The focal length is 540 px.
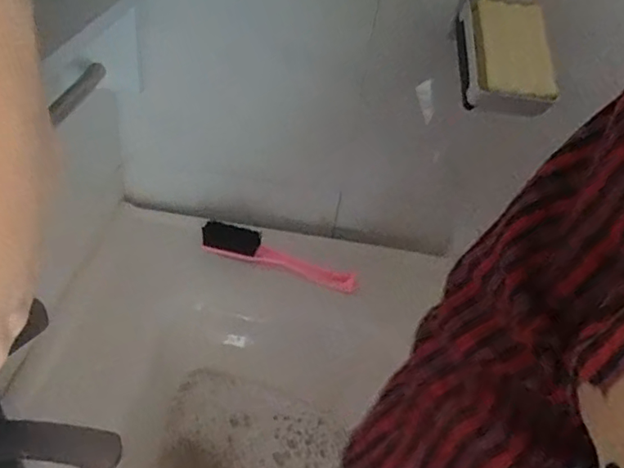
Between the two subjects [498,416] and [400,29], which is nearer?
[498,416]

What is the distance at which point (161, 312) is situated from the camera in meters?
0.643

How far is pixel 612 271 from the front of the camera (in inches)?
12.02

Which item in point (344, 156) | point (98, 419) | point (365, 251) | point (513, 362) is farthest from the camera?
point (365, 251)

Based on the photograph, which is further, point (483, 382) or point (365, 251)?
point (365, 251)

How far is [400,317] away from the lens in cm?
74.5

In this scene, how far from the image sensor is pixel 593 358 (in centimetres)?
26.4

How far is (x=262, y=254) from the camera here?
697 millimetres

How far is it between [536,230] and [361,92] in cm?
33.7

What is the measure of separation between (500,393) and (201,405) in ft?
1.201

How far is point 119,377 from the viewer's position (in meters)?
0.606

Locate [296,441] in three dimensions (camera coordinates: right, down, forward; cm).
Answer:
(-2.0, 22.8, 62.7)

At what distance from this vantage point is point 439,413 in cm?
38.2

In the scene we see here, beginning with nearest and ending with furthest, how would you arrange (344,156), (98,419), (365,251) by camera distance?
(98,419), (344,156), (365,251)

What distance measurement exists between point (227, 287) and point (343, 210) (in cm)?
19.2

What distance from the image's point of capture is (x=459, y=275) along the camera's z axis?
0.401 metres

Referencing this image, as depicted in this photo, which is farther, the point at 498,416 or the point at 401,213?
the point at 401,213

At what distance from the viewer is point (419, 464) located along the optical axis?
37.9 cm

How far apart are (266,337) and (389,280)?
0.599 feet

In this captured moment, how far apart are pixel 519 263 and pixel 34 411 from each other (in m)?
0.485

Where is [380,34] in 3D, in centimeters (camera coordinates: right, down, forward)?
(7.5, -22.0, 58.6)

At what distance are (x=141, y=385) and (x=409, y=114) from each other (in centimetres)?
45.4

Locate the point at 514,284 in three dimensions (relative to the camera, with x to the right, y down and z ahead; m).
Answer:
(0.120, 0.029, 0.347)
